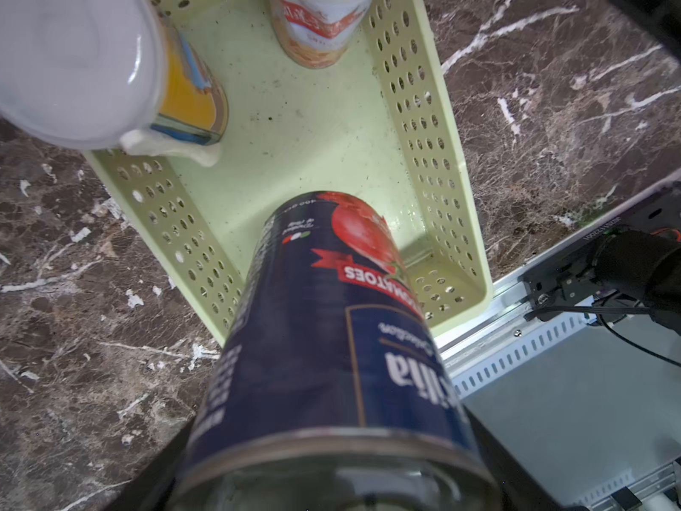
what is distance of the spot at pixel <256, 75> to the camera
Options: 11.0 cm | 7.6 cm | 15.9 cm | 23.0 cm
23.0 cm
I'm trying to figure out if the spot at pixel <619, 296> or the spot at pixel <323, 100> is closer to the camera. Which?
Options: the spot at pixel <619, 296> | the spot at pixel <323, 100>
the spot at pixel <323, 100>
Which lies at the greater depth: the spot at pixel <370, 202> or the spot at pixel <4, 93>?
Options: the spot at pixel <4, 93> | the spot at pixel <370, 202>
the spot at pixel <370, 202>
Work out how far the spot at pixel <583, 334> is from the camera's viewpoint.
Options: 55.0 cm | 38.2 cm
38.2 cm
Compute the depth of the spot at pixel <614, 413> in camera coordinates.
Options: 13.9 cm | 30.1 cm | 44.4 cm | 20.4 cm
44.4 cm
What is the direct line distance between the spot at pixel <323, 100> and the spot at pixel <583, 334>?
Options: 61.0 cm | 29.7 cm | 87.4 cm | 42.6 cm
42.6 cm
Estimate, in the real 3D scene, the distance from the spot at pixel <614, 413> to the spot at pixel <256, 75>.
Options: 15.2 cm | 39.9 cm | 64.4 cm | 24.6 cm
64.4 cm
